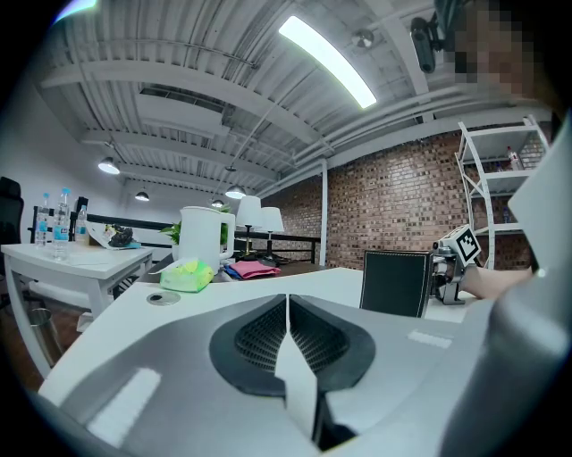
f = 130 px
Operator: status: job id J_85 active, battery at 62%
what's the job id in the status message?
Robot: J_85
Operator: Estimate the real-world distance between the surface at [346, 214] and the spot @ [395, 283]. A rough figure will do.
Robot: About 2275 mm, straight-line.
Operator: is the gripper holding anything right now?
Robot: no, nothing
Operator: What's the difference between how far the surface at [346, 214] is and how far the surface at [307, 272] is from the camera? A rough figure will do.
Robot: Depth difference is 1652 mm.
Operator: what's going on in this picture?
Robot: a gripper's view of a white table with a white kettle, a green packet and a black box-like item on it, in a room with a brick wall and an industrial-style ceiling.
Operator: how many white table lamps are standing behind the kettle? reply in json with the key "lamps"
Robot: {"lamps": 2}
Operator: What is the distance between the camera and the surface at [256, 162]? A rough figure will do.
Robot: Approximately 3699 mm.
